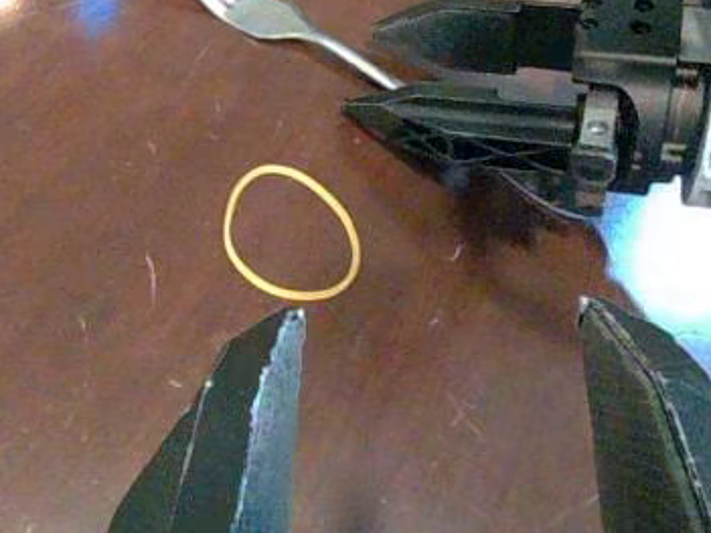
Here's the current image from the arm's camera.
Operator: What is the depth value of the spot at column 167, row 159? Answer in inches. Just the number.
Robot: 9.6
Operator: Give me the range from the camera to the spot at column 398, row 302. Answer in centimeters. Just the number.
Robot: 24.6
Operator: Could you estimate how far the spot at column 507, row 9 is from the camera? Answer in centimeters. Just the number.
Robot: 26.7
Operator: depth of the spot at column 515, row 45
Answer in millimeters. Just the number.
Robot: 274
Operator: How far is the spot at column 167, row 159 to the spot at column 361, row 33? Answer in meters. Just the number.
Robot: 0.093
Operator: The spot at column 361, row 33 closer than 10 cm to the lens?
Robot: No.
